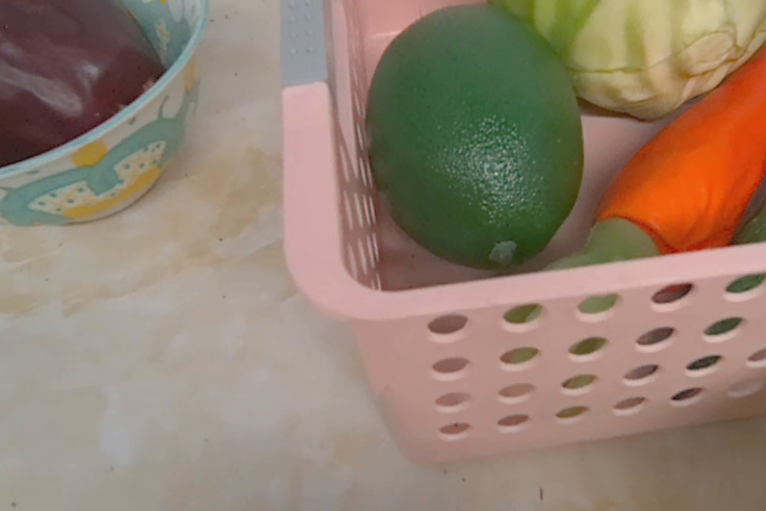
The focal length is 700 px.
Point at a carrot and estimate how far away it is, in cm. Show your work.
Location: (675, 203)
Endpoints: (661, 130), (754, 193)
Span in the image = sqrt((754 - 661)^2 + (193 - 130)^2) = 112 px
True span: about 3.2 cm
Distance = focal length * true span / span in the image = 700 * 3.2 / 112 = 20.0 cm
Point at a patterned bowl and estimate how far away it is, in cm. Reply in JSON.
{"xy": [78, 181], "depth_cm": 20.6}
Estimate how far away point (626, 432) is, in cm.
17.0
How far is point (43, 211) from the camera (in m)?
0.21
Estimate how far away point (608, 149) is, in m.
0.24
